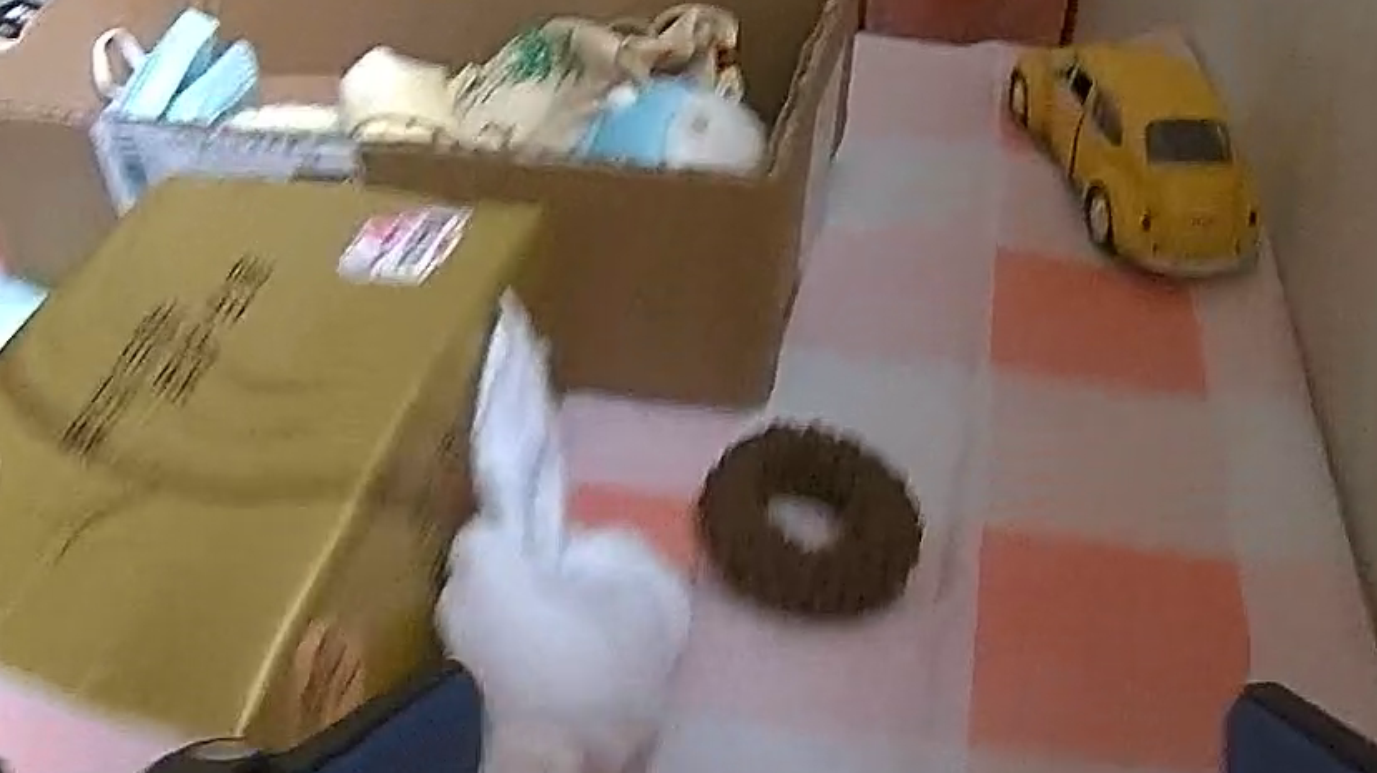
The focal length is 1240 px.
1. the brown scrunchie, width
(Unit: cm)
About 4.6 centimetres.
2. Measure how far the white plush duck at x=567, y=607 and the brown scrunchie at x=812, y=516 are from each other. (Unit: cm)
About 6.6 centimetres.
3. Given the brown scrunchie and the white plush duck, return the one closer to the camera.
The white plush duck.
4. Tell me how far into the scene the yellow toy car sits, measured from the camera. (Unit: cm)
About 33.1 centimetres.
